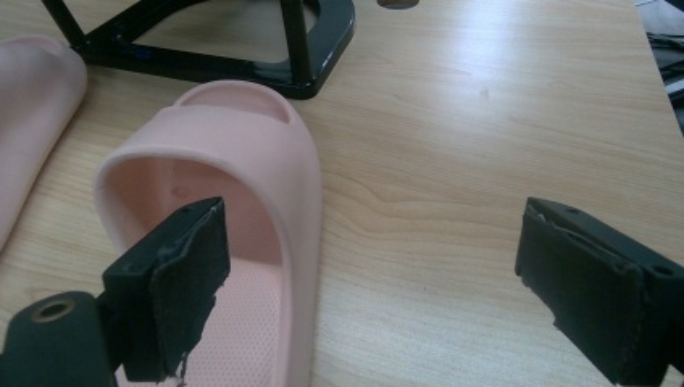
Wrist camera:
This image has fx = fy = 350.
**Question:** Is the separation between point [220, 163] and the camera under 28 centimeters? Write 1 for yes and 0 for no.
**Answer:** 1

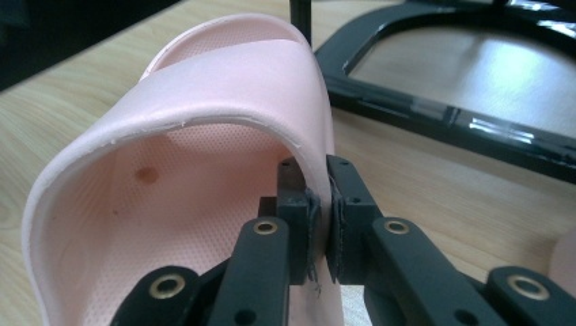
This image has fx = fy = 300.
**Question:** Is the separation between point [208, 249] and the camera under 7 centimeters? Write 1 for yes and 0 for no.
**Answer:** 0

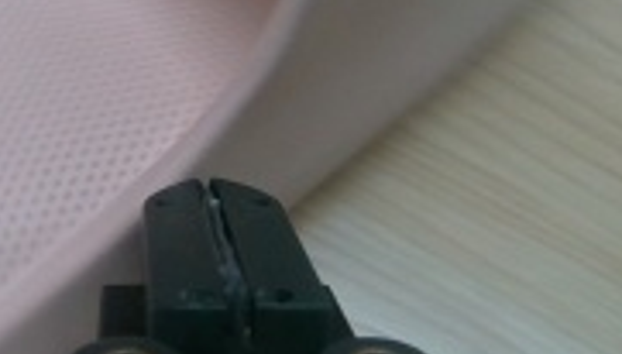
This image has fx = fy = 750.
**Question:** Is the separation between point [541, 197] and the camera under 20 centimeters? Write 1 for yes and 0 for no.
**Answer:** 1

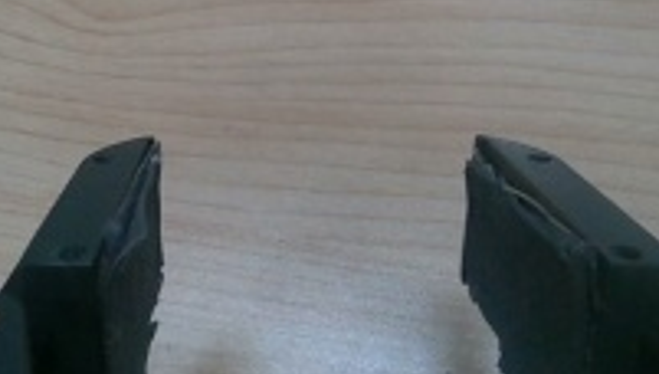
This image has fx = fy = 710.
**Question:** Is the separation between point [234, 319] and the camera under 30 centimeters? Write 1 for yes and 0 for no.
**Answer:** 1

